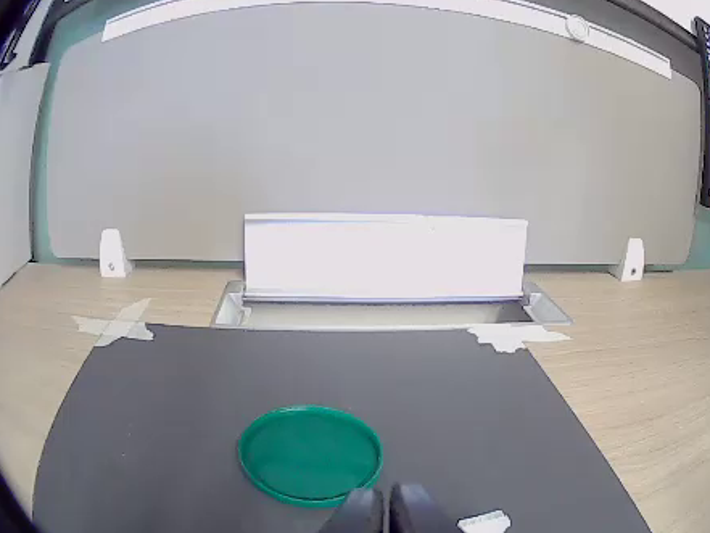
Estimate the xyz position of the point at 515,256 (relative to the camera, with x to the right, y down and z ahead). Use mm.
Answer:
(188, -11, 515)

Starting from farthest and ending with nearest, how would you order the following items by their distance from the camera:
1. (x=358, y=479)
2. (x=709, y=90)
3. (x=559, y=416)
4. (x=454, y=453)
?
1. (x=709, y=90)
2. (x=559, y=416)
3. (x=454, y=453)
4. (x=358, y=479)

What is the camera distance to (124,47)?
39.6 cm

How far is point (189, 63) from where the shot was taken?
41.9 centimetres

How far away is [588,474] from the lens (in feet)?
0.718

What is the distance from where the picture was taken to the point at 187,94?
43.3 centimetres

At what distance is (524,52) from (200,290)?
0.450 metres

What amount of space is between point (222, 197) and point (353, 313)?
191mm

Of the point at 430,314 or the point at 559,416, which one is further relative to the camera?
the point at 430,314

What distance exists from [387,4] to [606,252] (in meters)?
0.426

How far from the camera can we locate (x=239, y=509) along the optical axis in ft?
0.644

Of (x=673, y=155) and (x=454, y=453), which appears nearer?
(x=454, y=453)

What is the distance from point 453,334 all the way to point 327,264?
16.1 cm

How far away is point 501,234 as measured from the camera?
20.00 inches

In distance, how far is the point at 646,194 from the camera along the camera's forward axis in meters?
0.511

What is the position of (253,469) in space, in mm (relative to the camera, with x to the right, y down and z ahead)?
(-61, 116, 227)

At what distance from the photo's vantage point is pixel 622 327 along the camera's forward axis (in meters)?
0.409

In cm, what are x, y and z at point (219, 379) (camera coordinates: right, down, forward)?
(-10.3, 8.4, 31.4)

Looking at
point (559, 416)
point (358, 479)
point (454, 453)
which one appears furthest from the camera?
point (559, 416)

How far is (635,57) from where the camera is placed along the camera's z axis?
1.437 feet

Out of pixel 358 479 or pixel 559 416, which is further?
pixel 559 416

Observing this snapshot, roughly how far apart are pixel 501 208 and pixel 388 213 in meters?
0.131

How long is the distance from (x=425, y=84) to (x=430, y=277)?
21.6cm
